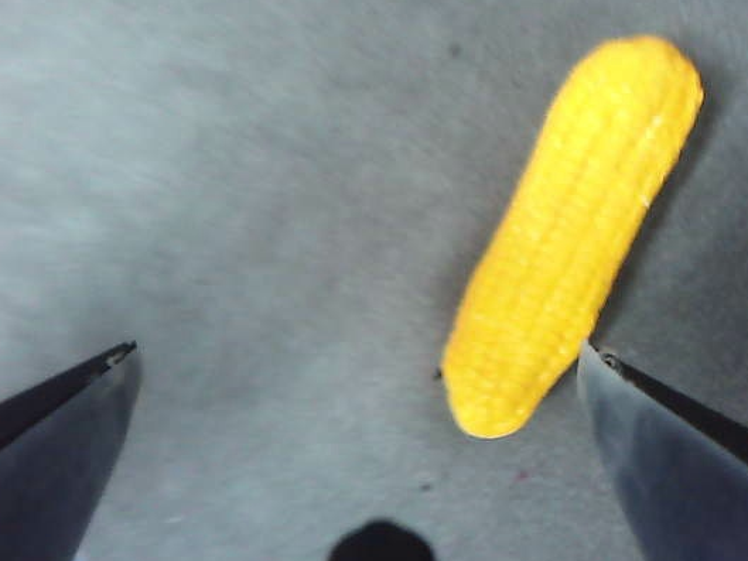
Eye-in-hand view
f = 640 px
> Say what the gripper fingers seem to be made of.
Possibly plastic or metal, gray and black
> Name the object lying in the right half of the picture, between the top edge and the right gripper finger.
A yellow ear of corn
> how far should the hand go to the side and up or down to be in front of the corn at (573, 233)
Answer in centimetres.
Translate 5.9 cm to the right and 0.6 cm up.
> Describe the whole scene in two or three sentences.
A bright yellow ear of corn without its husk lies diagonally on a gray surface marked with a few small dark specks. The two jaws of a gripper reach in from the lower left and lower right, with the right one close to the corn. A dark rounded shape shows at the bottom edge.
